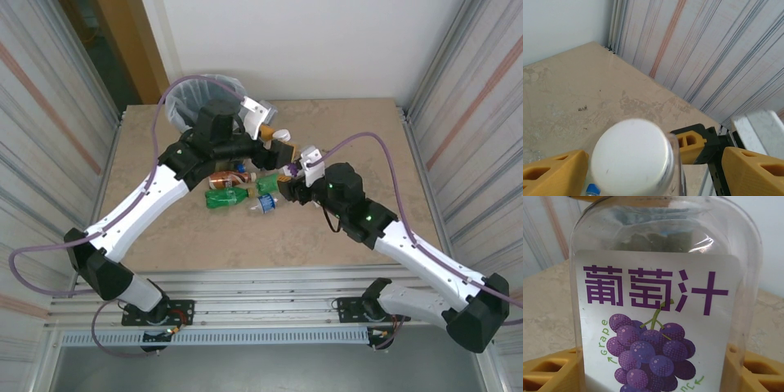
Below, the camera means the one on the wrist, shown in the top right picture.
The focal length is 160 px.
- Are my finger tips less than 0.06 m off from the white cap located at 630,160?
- Yes.
